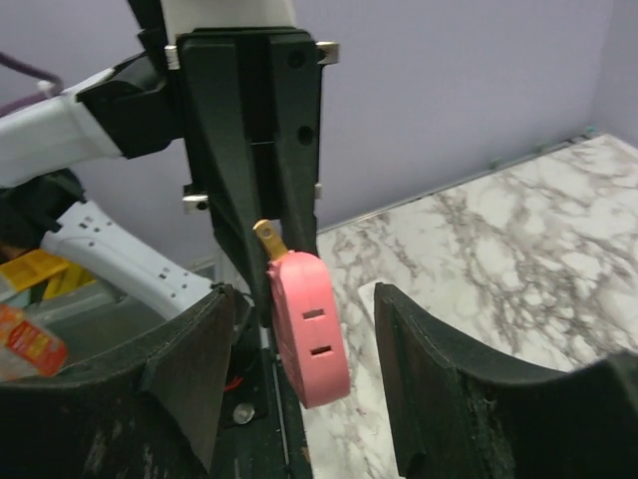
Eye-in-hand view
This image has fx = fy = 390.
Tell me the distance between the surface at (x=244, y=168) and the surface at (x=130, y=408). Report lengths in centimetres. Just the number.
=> 11.8
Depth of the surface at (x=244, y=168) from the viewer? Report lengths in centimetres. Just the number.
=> 16.8
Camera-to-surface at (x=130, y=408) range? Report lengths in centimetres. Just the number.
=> 6.6
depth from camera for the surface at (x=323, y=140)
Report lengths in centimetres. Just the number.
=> 72.2
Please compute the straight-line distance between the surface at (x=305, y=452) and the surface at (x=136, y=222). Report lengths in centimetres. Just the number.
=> 52.1
